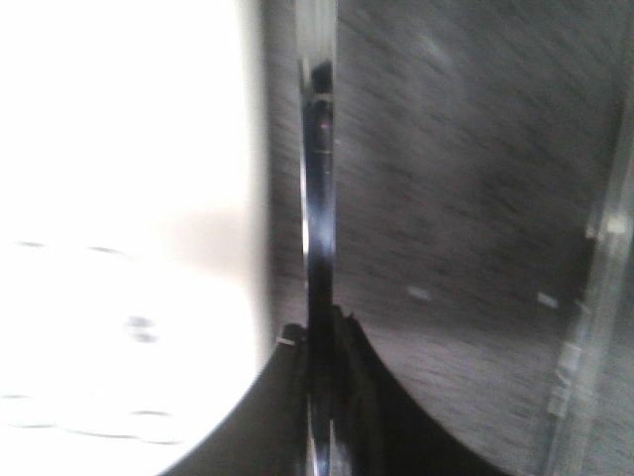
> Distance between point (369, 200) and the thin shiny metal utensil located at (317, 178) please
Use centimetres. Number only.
1.8
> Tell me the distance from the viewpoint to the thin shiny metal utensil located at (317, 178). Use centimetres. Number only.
14.1
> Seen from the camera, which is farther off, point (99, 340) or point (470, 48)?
point (99, 340)
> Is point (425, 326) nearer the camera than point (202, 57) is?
No.
